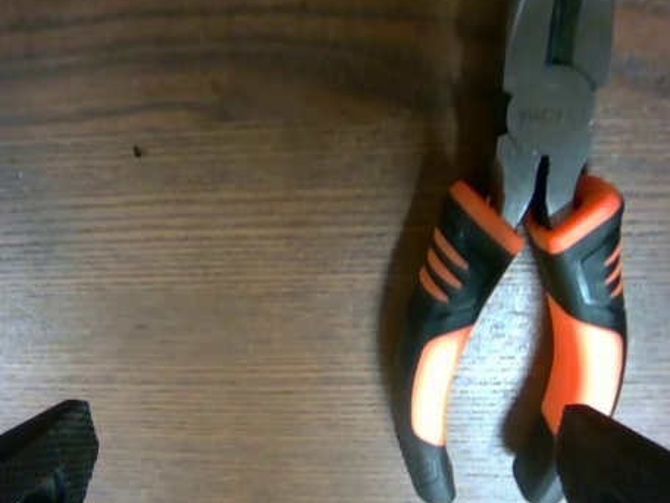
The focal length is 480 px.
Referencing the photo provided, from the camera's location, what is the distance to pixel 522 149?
3.62 inches

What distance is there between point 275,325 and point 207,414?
3.9cm

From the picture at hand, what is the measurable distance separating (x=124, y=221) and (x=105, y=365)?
0.047 meters

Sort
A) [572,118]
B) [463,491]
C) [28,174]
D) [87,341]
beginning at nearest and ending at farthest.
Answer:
1. [572,118]
2. [28,174]
3. [87,341]
4. [463,491]

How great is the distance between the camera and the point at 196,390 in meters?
0.137

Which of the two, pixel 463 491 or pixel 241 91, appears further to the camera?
pixel 463 491

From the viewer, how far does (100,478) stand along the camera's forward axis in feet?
0.510

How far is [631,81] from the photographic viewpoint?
0.099 meters

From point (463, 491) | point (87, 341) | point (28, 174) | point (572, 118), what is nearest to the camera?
point (572, 118)

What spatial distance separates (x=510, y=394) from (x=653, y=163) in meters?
0.069

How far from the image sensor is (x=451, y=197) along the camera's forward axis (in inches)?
3.95

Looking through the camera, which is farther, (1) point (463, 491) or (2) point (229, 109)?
(1) point (463, 491)

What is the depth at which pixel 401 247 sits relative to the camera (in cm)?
11.6

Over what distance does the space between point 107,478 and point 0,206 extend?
9.6cm

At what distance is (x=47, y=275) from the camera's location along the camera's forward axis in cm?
12.2

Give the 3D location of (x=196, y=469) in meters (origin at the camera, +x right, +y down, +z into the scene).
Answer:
(-0.045, 0.070, 0.152)

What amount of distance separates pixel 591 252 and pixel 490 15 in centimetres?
5.1

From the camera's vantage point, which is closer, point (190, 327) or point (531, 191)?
point (531, 191)

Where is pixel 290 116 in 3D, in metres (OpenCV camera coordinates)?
(-0.010, -0.029, 0.104)

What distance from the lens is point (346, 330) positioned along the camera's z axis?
127mm

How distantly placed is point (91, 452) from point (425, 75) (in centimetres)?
10.2

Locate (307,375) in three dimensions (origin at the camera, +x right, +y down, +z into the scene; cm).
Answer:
(-0.8, 3.5, 13.4)

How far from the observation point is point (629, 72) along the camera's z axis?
3.87 inches
